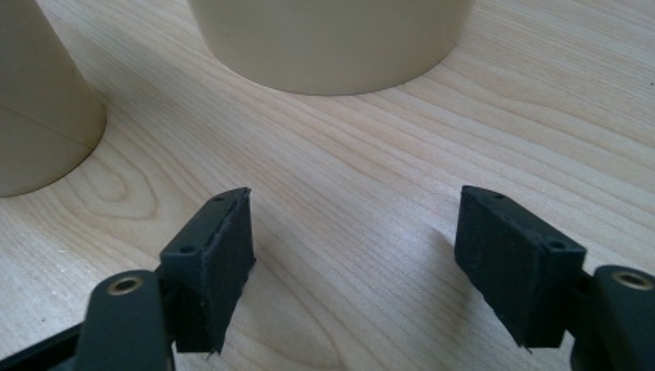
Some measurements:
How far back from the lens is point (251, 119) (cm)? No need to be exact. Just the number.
13

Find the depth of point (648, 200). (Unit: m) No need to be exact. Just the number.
0.11

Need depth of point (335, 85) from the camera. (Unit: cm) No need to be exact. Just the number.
13

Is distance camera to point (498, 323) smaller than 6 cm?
No

